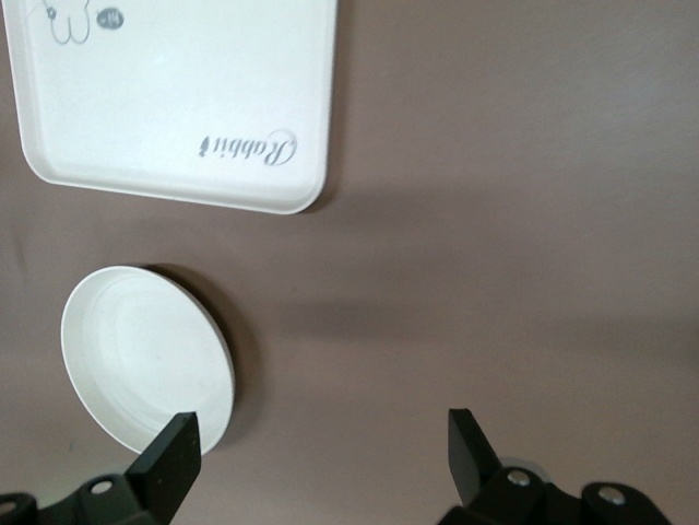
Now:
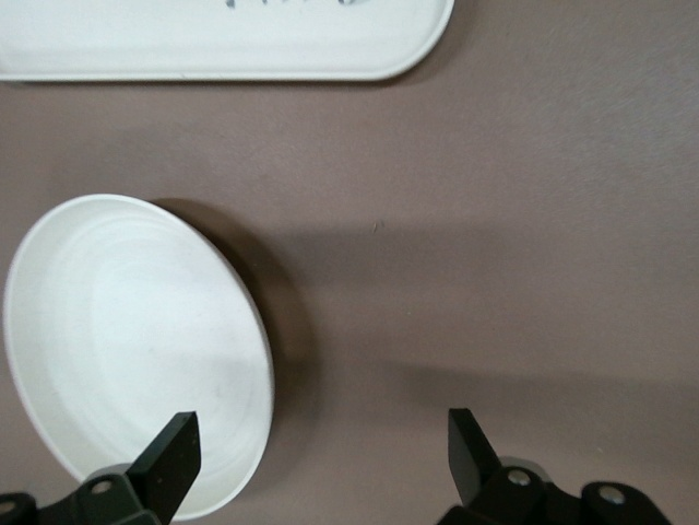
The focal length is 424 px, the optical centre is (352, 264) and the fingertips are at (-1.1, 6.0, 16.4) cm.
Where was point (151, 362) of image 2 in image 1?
[158, 366]
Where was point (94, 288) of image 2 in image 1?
[118, 317]
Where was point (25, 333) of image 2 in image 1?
[74, 346]
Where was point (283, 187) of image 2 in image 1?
[238, 264]
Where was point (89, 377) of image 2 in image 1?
[116, 373]
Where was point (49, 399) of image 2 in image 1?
[92, 388]
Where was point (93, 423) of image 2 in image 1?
[120, 403]
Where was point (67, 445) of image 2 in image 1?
[105, 417]
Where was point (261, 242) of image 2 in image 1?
[226, 295]
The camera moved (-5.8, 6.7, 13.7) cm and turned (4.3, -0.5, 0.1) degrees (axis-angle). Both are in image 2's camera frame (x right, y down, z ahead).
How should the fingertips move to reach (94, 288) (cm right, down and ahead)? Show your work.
Same point in image 1: (118, 317)
Lens distortion: small
With the camera's turn undone = (118, 317) rotated by (-4.3, 0.5, -0.1) degrees = (120, 350)
Disparity in y = 350 − 288 = 62 px
Pixels from centre = 350 − 264 = 86 px
Depth = (focal length × move down − pixels from centre × move ahead) ÷ disparity = (424 × 6.7 − 86 × 13.7) ÷ 62 = (2840.8 − 1178.2) ÷ 62 = 1662.6 ÷ 62 = 26.8 cm
Right of the camera ≈ -16.5 cm
Down from the camera ≈ 1.5 cm
Offset = (right, down, depth) − fingertips = (-16.5, 1.5, 26.8) − (-1.1, 6.0, 16.4) = (-15.4, -4.5, 10.4) cm
If I closed now, would that point be between the fingertips? no
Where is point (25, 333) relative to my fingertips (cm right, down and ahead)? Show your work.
Same point in image 1: (74, 346)
Lens distortion: small
With the camera's turn undone = (74, 346) rotated by (-4.3, 0.5, -0.1) degrees = (75, 379)
Disparity in x = 75 − 25 = 50 px
Pixels from centre = 75 − 352 = -277 px
Depth = (focal length × move right − pixels from centre × move ahead) ÷ disparity = (424 × (-5.8) − (-277) × 13.7) ÷ 50 = (-2459.2 − (-3794.9)) ÷ 50 = 1335.7 ÷ 50 = 26.7 cm
Right of the camera ≈ -20.9 cm
Down from the camera ≈ 4.4 cm
Offset = (right, down, depth) − fingertips = (-20.9, 4.4, 26.7) − (-1.1, 6.0, 16.4) = (-19.8, -1.6, 10.3) cm
If I closed now, would that point be between the fingertips? no
